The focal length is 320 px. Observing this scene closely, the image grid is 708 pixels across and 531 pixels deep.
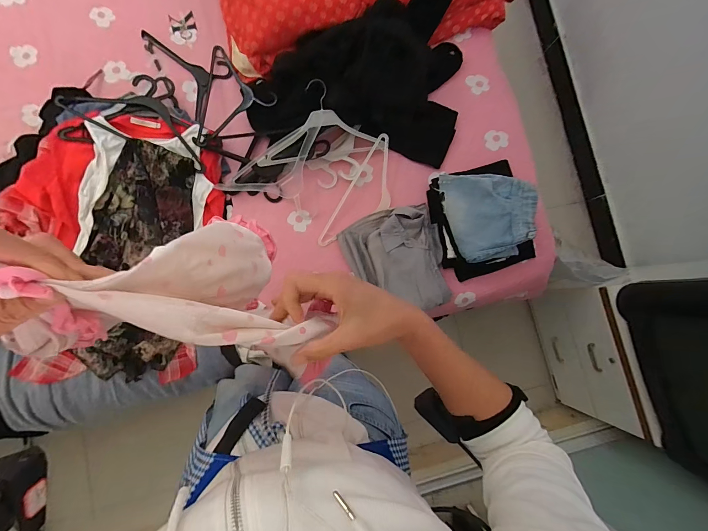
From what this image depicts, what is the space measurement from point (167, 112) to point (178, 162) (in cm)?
16.0

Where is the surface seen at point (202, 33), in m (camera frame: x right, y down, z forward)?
(-0.483, -0.740, 1.015)

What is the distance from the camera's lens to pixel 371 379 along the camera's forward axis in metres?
0.67

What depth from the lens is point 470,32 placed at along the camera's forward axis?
1.07 metres

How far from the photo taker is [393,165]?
1.02 metres

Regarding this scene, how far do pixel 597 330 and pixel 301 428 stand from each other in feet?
3.93

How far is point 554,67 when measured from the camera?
1.66m

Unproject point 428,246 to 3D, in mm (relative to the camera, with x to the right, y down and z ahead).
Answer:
(225, -57, 958)

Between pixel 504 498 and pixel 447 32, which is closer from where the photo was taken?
pixel 504 498

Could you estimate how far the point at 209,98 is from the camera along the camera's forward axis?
0.96 metres

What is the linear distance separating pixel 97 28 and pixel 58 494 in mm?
1586

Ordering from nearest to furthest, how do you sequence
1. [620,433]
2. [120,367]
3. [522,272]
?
[120,367] → [522,272] → [620,433]

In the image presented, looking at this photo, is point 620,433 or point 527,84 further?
point 527,84

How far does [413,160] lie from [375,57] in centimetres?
31.6

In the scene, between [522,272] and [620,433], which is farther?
[620,433]

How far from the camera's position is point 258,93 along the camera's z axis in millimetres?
979

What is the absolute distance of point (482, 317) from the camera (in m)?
1.90

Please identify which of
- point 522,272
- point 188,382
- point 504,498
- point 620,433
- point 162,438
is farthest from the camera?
point 162,438

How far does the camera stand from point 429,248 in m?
0.95

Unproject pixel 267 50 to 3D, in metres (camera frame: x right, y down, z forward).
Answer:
(-0.259, -0.641, 0.949)

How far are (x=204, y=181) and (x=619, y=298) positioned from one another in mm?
1349

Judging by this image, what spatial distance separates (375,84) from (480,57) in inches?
17.18

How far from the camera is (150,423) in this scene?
127.9 cm
